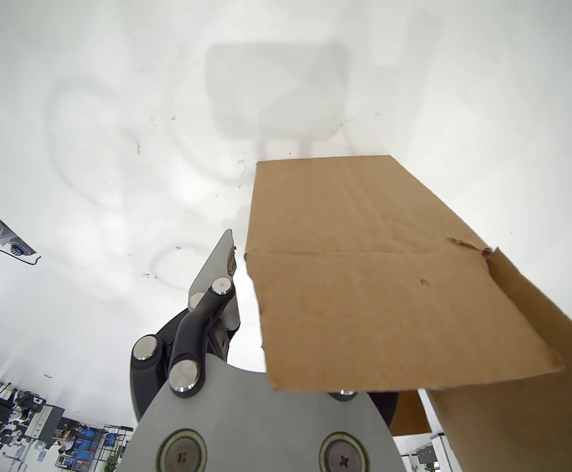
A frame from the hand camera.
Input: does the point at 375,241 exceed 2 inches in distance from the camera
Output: Yes
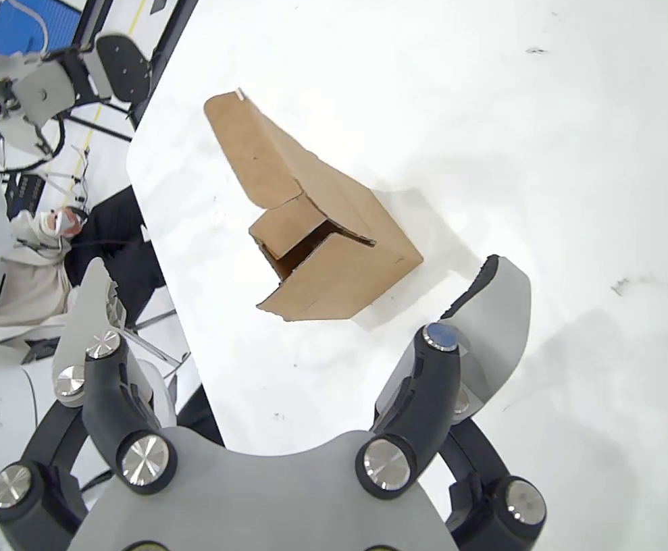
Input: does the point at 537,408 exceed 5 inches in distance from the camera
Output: Yes
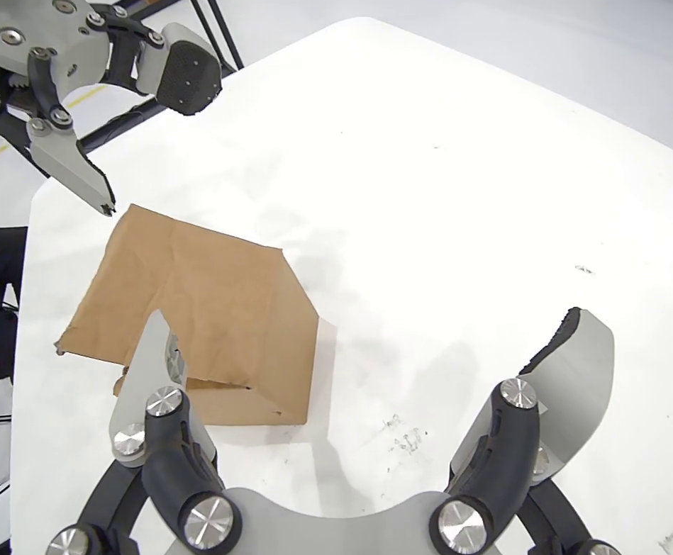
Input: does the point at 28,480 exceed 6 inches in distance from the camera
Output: Yes
